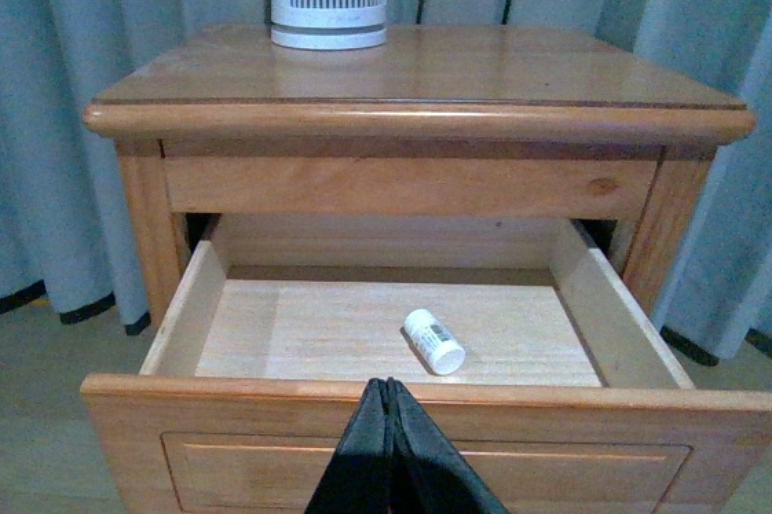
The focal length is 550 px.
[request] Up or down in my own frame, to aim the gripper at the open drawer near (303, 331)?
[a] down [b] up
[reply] a
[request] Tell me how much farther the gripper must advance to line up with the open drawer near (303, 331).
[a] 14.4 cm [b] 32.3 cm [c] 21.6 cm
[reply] b
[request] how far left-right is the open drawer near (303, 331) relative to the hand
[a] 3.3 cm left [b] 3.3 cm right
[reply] a
